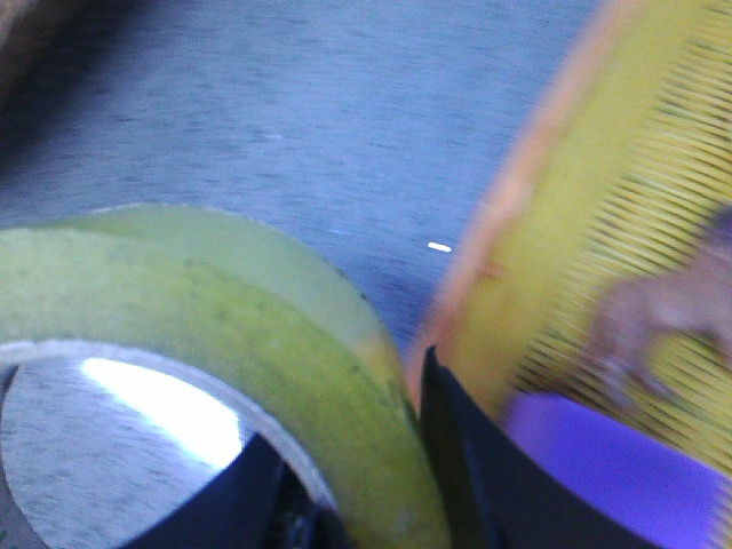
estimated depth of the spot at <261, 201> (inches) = 12
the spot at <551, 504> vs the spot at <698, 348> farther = spot at <698, 348>
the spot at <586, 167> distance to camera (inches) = 10
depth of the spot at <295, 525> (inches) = 3
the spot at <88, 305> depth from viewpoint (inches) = 3
